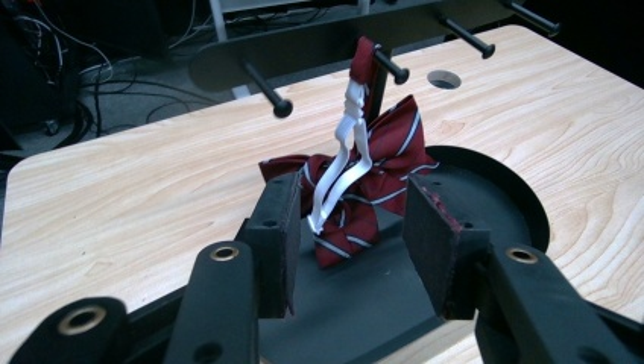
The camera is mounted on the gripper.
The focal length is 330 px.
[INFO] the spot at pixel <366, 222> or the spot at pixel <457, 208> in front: the spot at pixel <457, 208>
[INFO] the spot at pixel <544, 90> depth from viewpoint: 47.5 cm
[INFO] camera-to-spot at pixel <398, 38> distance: 19.8 cm
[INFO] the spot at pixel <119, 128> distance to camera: 131.8 cm
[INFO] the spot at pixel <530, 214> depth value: 31.9 cm
